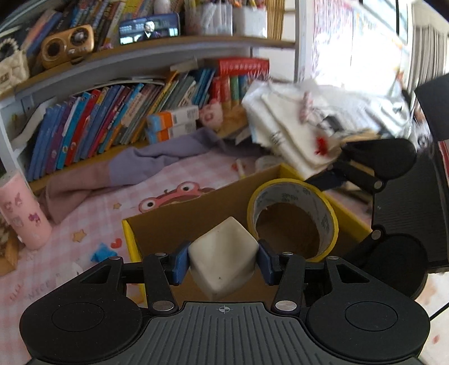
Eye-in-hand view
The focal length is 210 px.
<question>dist the bookshelf @ (x=112, y=123) to the pink checked mat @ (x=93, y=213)?
Options: 56 cm | 27 cm</question>
<answer>27 cm</answer>
<question>dist the white block @ (x=223, y=257) to the open cardboard box @ (x=180, y=222)?
Options: 14 cm | 32 cm | 3 cm | 7 cm</question>
<answer>14 cm</answer>
<question>Does the white block stretch wider than 6.1 cm?
Options: No | Yes</question>
<answer>No</answer>
<question>depth from camera for the pink checked mat
Options: 78 cm | 20 cm | 39 cm</question>
<answer>39 cm</answer>
<question>Camera distance of the white block?
Options: 25 cm | 6 cm | 49 cm | 13 cm</question>
<answer>13 cm</answer>
